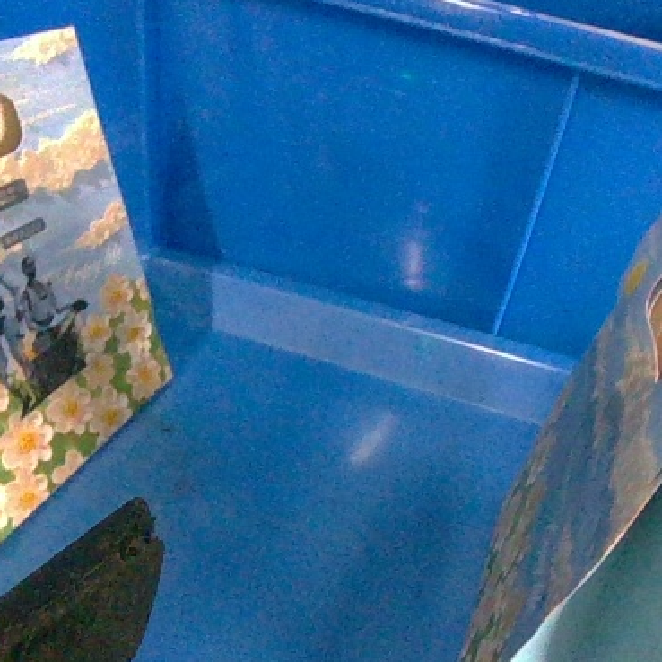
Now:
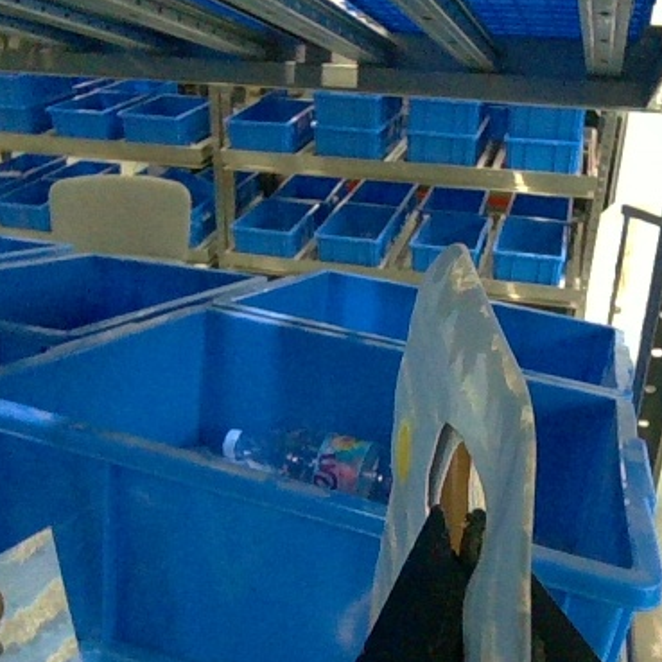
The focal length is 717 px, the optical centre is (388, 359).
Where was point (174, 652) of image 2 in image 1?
[242, 258]
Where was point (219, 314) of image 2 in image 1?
out of view
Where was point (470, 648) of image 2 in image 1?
on the gripper
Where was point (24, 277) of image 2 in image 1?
out of view
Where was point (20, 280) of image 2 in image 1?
out of view
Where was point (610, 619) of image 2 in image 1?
out of view
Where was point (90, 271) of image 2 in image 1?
out of view
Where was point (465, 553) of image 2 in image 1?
on the gripper
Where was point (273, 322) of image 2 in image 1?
out of view
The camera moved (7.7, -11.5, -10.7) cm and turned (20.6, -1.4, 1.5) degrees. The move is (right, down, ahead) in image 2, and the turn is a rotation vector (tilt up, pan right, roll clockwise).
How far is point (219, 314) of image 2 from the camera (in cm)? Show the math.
Match in image 1: out of view, so can't triangulate
Depth by eye ≈ 78.5 cm
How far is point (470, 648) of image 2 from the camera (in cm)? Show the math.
Match in image 1: it moves with the camera, so can't triangulate
Depth by eye ≈ 7.6 cm
